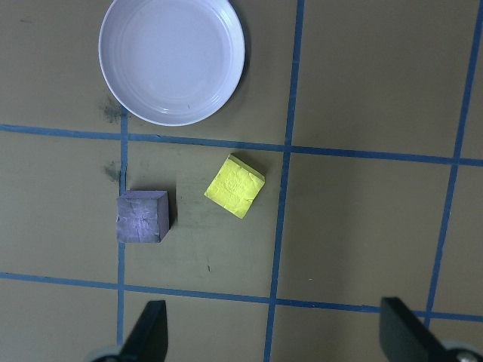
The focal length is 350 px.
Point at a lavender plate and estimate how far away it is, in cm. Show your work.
Location: (173, 61)
Edge pixels: (99, 63), (244, 63)
Size in the image = 244 − 99 = 145 px
True size ≈ 19.8 cm
Distance = focal length × true size / size in the image = 350 × 19.8 / 145 = 47.8 cm
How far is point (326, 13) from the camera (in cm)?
47.9
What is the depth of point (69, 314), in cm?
56.8
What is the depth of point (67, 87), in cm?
51.1
